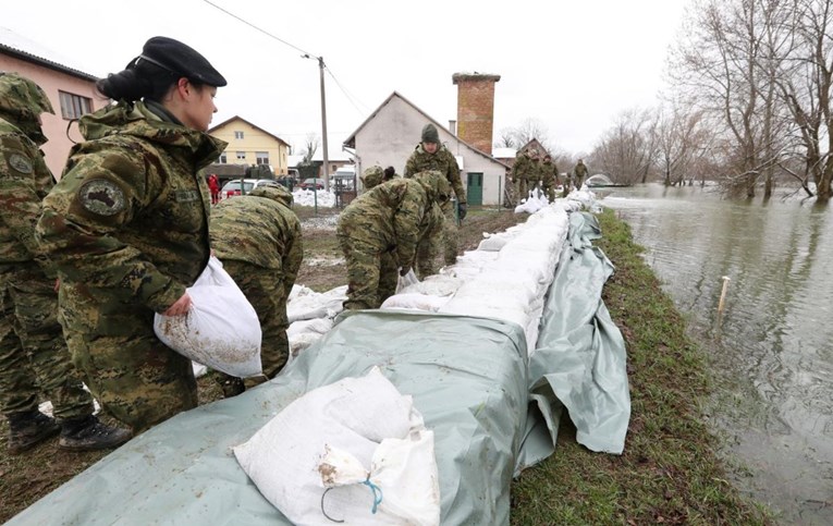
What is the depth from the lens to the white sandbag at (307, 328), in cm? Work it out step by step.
Opposite edges: (287, 329), (332, 325)
Physical span parallel to the image plane ~ 31.3 cm
Apparent span = sqrt((332 - 287)**2 + (329 - 325)**2) = 45 px
Focal length ~ 430 px
Distance = focal length * physical span / apparent span = 430 * 31.3 / 45 = 299.1 cm
